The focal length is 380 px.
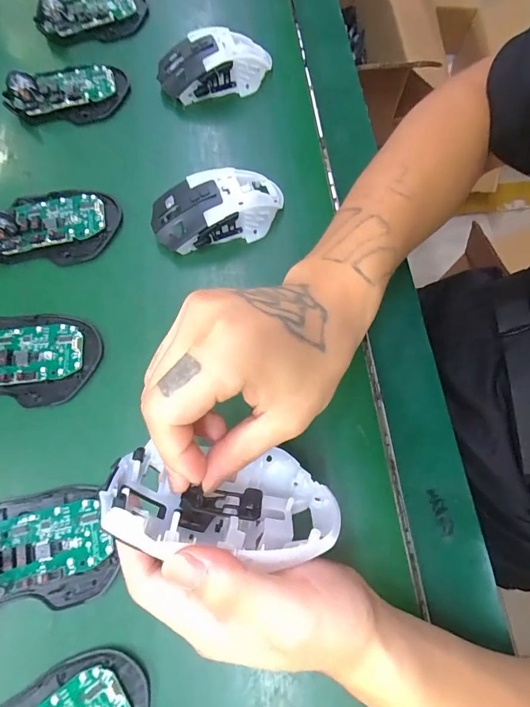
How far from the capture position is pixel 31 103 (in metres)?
0.363

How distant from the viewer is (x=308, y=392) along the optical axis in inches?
6.94

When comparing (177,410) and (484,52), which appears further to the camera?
(484,52)

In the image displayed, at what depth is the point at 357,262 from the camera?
20.1 centimetres

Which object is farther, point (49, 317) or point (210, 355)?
point (49, 317)

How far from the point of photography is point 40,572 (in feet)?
0.838

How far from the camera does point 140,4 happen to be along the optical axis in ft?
1.356

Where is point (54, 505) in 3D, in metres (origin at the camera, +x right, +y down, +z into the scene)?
(-0.149, 0.107, 0.274)

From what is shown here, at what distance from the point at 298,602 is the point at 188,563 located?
47mm

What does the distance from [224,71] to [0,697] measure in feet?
1.692

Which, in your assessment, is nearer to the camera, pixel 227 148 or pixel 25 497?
pixel 25 497

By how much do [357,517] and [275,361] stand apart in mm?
173

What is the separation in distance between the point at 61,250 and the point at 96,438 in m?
0.164

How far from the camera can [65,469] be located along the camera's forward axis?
0.284 metres

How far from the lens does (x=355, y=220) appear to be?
22.0 cm

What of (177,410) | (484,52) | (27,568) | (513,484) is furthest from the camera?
(484,52)

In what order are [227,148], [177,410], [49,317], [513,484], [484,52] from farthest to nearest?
[484,52], [227,148], [49,317], [513,484], [177,410]

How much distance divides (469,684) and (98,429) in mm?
271

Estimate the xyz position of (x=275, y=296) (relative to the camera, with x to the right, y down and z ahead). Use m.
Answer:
(0.005, -0.028, 0.182)

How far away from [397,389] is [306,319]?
16.3 centimetres

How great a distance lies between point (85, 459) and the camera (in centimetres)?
28.6

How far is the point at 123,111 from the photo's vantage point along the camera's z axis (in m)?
0.380

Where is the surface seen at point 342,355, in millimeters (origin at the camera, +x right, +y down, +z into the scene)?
(38, 1, 182)
